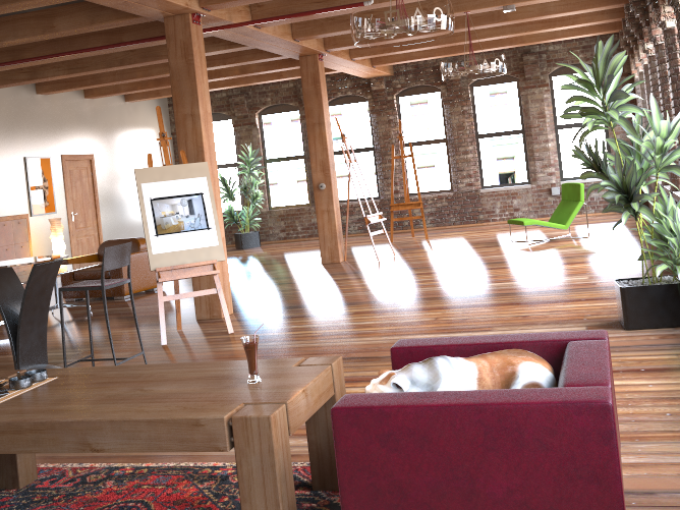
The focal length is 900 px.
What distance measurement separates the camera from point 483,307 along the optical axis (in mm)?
8124

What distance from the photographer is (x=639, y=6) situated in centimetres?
1042

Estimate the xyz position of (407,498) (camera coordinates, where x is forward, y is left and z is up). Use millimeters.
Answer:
(2911, -208, -752)

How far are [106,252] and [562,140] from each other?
1233cm

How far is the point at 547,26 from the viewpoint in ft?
44.3

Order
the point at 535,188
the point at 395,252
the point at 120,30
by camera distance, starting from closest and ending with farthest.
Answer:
the point at 120,30, the point at 395,252, the point at 535,188

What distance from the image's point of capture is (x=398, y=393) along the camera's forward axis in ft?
9.98

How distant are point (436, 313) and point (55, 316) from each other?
16.2 feet

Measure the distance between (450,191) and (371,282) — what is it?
742 centimetres

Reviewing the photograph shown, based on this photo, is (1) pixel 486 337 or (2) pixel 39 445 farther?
(1) pixel 486 337

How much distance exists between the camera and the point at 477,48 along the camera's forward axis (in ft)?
50.0

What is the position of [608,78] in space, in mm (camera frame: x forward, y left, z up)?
(6208, -1848, 1214)

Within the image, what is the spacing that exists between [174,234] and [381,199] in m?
10.2

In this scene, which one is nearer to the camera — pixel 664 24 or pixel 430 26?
pixel 430 26

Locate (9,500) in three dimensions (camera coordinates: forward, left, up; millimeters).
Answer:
(4171, 1502, -1110)

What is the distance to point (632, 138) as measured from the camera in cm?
622

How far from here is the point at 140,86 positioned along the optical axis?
15420 mm

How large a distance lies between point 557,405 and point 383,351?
3.96 meters

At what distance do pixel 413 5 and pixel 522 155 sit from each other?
36.6 ft

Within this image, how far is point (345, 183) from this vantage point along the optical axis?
18286mm

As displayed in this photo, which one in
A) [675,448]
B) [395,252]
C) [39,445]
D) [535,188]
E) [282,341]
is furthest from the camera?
[535,188]

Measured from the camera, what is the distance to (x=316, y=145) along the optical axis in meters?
13.2

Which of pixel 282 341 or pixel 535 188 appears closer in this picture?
pixel 282 341
